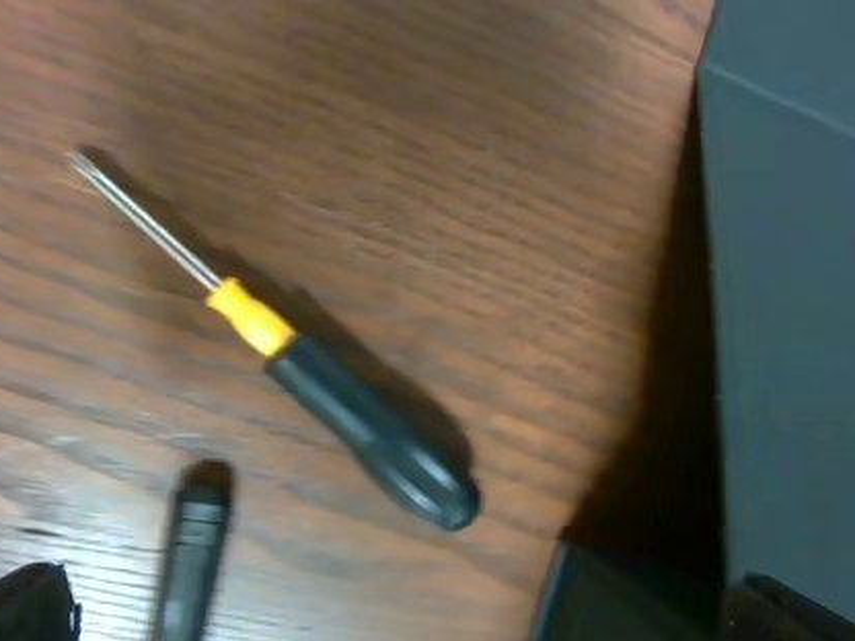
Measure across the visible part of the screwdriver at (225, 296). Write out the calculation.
Physical size ≈ 15.1 cm
Edge pixels: (71, 154), (470, 522)
Size in the image = sqrt((470 - 71)^2 + (522 - 154)^2) = 543 px
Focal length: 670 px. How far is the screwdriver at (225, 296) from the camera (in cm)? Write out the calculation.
Distance from the camera = focal length * physical size / size in the image = 670 * 15.1 / 543 = 18.6 cm
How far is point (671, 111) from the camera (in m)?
0.22
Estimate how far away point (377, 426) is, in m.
0.19
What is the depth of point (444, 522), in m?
0.19
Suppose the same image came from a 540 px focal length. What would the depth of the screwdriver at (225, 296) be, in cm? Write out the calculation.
Distance from the camera = focal length * physical size / size in the image = 540 * 15.1 / 543 = 15.0 cm
